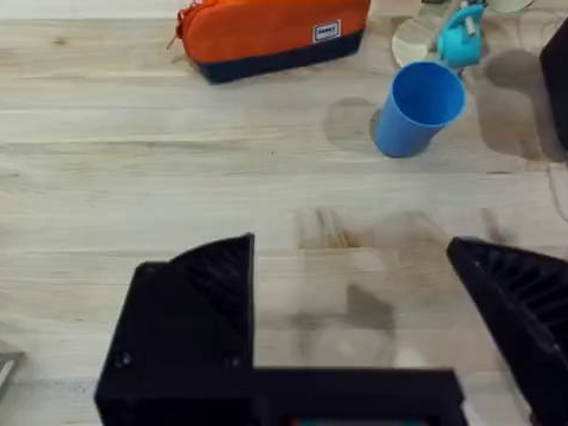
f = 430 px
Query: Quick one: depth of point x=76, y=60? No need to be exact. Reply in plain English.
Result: That's 22 in.
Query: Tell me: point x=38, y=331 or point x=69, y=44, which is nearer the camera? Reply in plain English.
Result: Point x=38, y=331 is nearer.
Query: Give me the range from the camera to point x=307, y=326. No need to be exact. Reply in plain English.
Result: That's 19 in.
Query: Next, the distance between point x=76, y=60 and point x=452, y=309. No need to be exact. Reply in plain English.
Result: About 22 in, straight-line.
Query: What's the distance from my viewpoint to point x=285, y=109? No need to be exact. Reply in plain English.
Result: 22 in.
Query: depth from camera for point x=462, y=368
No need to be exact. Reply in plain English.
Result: It's roughly 19 in from the lens.
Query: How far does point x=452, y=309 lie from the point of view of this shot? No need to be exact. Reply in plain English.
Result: Around 19 in.
